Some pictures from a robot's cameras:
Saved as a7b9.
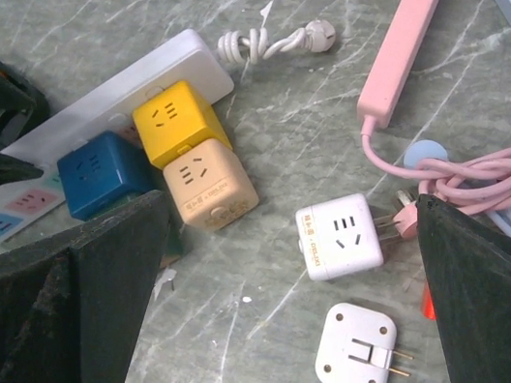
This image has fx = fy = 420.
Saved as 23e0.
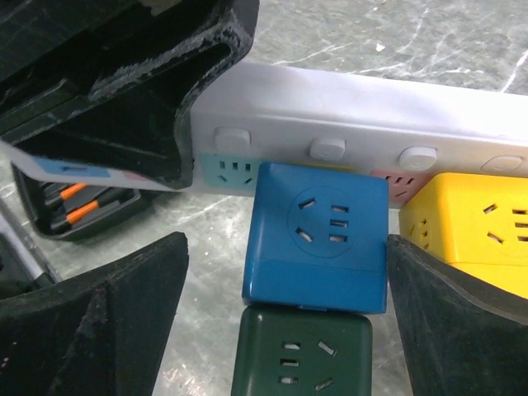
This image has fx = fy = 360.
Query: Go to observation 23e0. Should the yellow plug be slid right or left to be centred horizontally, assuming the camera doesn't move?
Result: left
